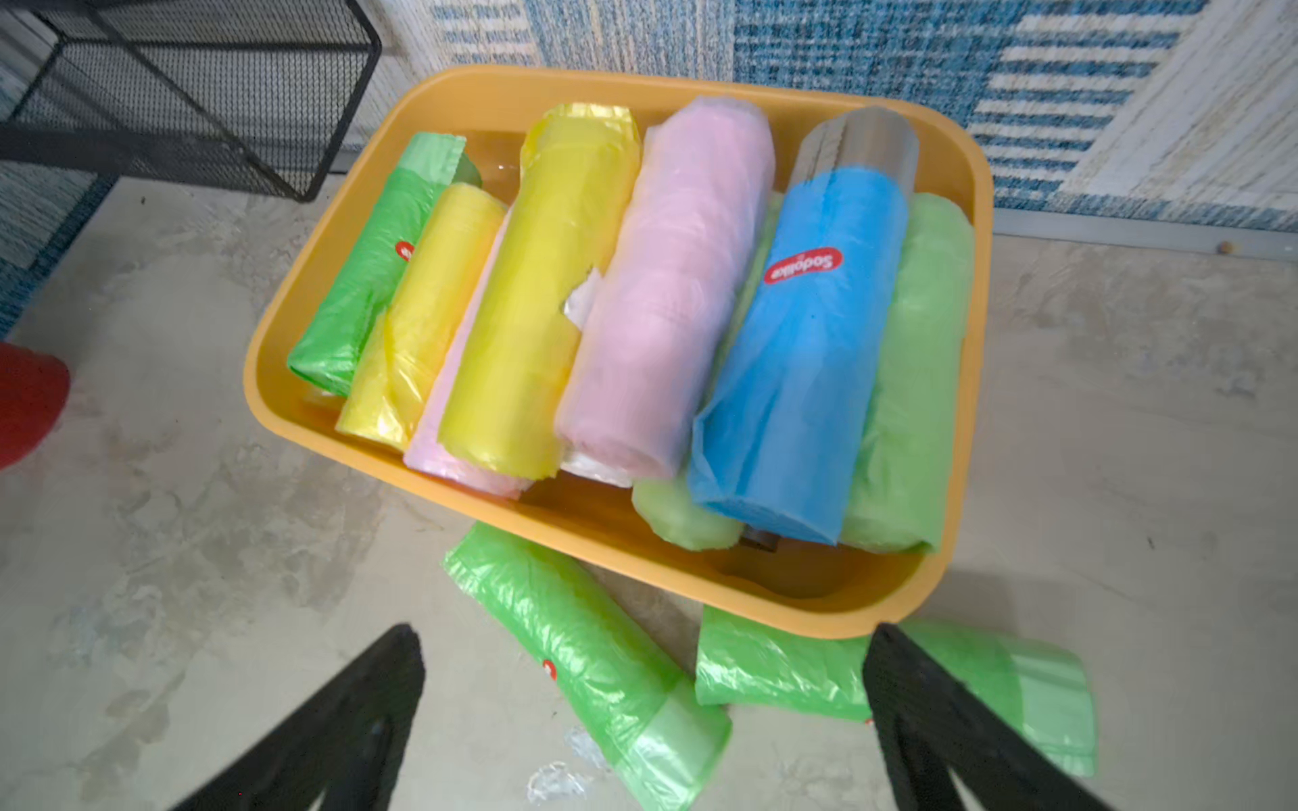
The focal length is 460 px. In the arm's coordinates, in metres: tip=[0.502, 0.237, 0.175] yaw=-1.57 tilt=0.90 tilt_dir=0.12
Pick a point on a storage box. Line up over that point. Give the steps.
Storage box: at (490, 77)
Where the gripper would land: (688, 640)
Error right in the picture: about -0.113 m
Error up in the picture: about 0.313 m
Picture right, in the arm's axes = (cos(yaw), sin(yaw)) = (cos(-1.57), sin(-1.57)) = (0.001, -1.000)
Picture up, in the arm's axes = (-sin(yaw), cos(yaw)) = (1.000, 0.001)
Move = error right * picture right + error up * picture up = -0.113 * (0.001, -1.000) + 0.313 * (1.000, 0.001) = (0.313, 0.113) m
New position = tip + move = (0.502, 0.237) + (0.313, 0.113) = (0.815, 0.350) m
Distance to move = sqrt(0.313^2 + 0.113^2) = 0.333 m
Lined up to begin with (within 0.02 m)? 0.333 >= 0.02, so no
